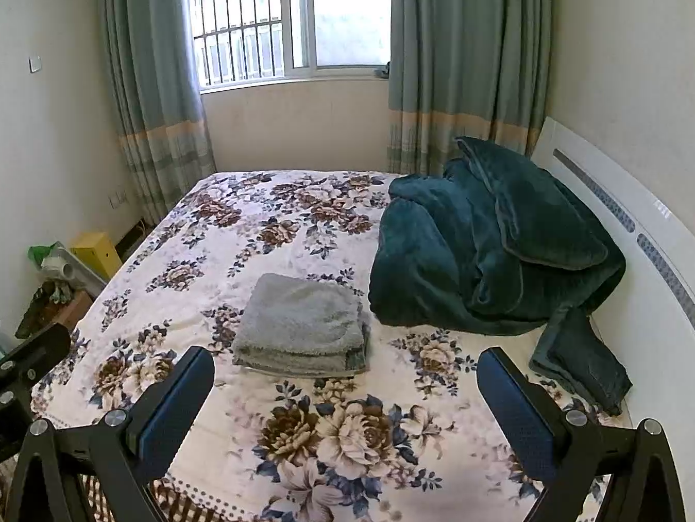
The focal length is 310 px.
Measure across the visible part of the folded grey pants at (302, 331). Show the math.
True size: about 26.0 cm
Edge pixels: (296, 378), (310, 279)
Size in pixels = sqrt((310 - 296)^2 + (378 - 279)^2) = 100 px
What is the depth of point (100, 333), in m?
0.788
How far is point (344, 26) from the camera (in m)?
1.436
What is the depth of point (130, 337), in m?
0.784
